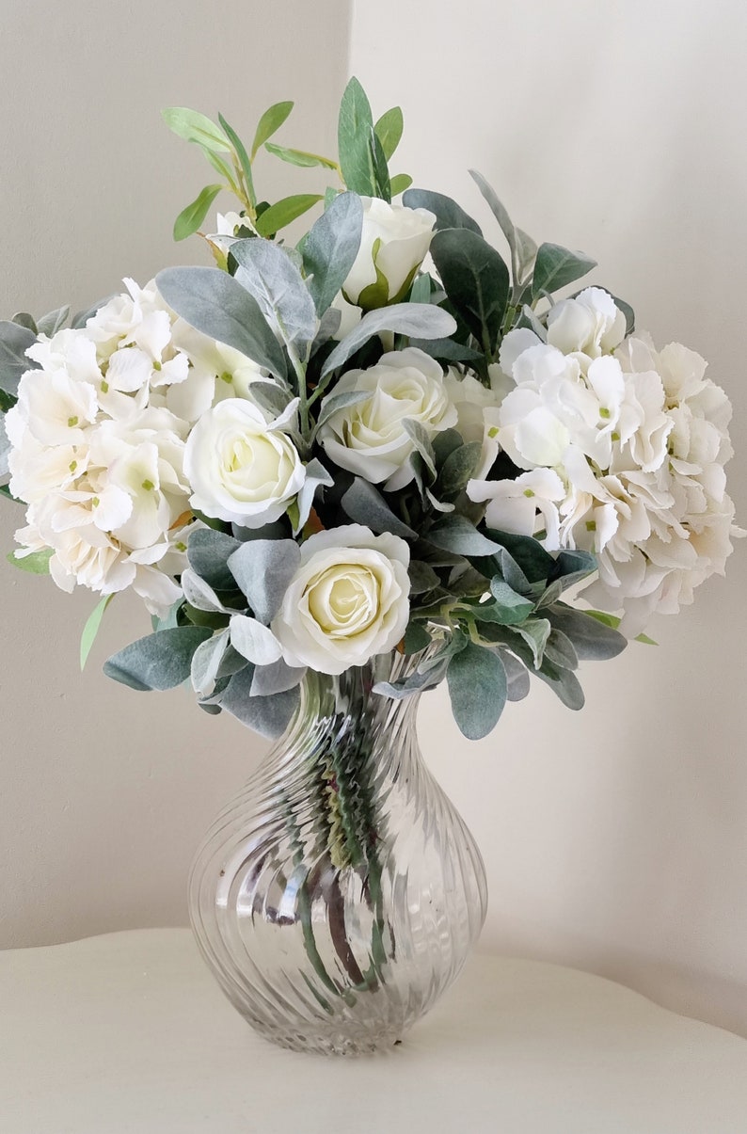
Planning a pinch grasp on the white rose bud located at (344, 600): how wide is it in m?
0.079
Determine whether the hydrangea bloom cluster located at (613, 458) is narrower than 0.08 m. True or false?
false
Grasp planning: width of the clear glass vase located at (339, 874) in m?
0.172
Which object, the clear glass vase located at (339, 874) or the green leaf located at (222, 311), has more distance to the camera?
clear glass vase
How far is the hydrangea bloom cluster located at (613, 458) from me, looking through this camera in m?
0.798
